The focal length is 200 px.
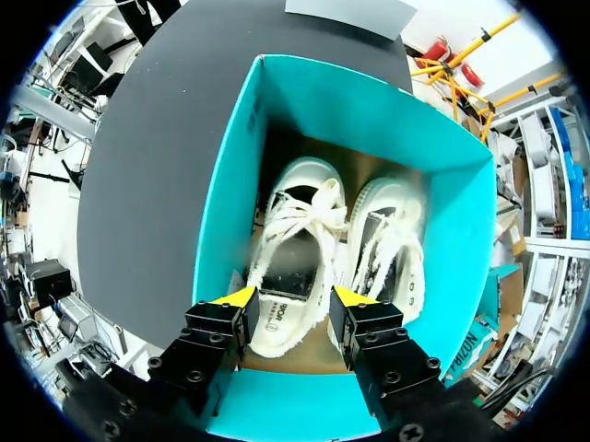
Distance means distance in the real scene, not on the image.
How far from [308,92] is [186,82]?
0.880 ft

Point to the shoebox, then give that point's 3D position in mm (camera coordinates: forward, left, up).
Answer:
(231, 183), at (144, 50, 27)

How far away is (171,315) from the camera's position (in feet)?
0.815

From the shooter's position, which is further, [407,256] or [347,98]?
[407,256]

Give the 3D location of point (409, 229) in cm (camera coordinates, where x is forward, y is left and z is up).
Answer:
(19.6, -13.0, -1.2)

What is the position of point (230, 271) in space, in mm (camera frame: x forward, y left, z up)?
(174, 63, -50)

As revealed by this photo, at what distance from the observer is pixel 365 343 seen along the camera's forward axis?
65 millimetres

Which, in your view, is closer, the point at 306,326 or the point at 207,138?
the point at 306,326

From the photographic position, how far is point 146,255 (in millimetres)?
245

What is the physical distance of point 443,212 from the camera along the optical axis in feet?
0.729

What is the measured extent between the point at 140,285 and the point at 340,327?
1.102 feet

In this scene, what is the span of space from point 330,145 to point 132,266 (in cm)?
38.6

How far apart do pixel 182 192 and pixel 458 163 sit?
0.404 meters

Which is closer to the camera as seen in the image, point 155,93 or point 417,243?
point 417,243

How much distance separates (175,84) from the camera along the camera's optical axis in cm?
24.7

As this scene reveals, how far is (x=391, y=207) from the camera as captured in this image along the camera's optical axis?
21.9 centimetres

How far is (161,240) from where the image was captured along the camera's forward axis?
24.9 centimetres

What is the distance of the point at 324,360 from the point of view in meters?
0.266
